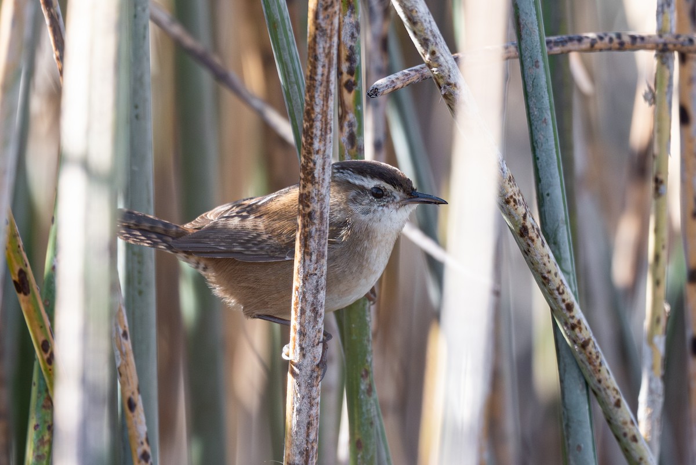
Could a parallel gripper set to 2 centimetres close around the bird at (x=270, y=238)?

Nope.

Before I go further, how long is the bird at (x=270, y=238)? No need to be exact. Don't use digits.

Eleven centimetres.

